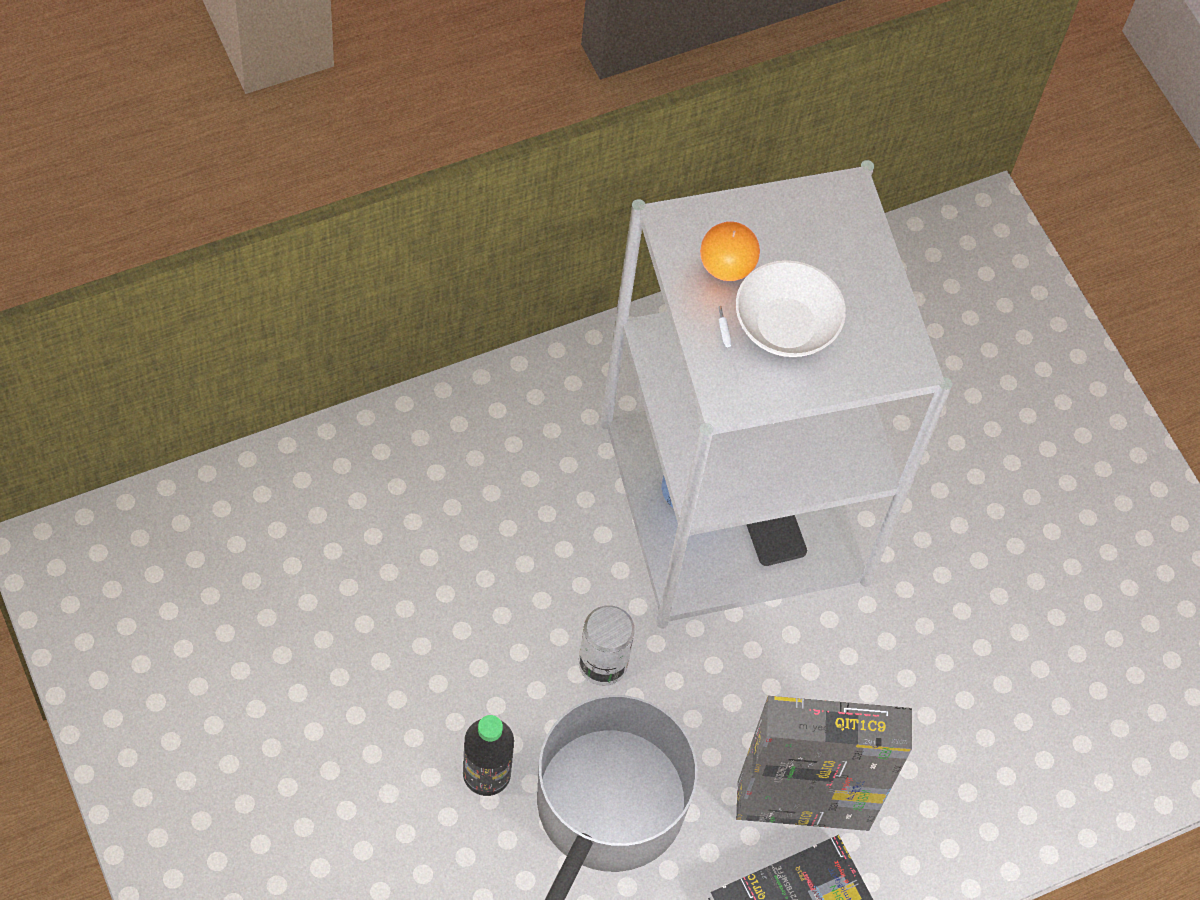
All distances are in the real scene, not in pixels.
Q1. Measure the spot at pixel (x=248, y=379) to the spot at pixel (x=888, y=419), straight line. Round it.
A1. Going straight from the spot at pixel (x=248, y=379) to the spot at pixel (x=888, y=419) covers 0.9 meters.

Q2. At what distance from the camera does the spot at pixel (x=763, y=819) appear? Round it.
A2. The camera is separated from the spot at pixel (x=763, y=819) by 3.1 meters.

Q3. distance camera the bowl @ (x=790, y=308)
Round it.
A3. The bowl @ (x=790, y=308) lies at roughly 2.8 meters from the camera.

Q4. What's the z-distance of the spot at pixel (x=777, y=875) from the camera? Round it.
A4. From the viewpoint of this photo, the spot at pixel (x=777, y=875) is 3.0 meters away.

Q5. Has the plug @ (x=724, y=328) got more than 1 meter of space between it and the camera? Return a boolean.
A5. True

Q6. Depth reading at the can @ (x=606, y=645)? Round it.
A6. Relative to the camera, the can @ (x=606, y=645) sits at a depth of 3.0 meters.

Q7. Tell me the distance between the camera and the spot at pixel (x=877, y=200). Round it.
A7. From where the picture was taken, the spot at pixel (x=877, y=200) is about 2.9 meters away.

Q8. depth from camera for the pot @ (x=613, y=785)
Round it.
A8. In camera coordinates, the pot @ (x=613, y=785) has a depth of 3.1 meters.

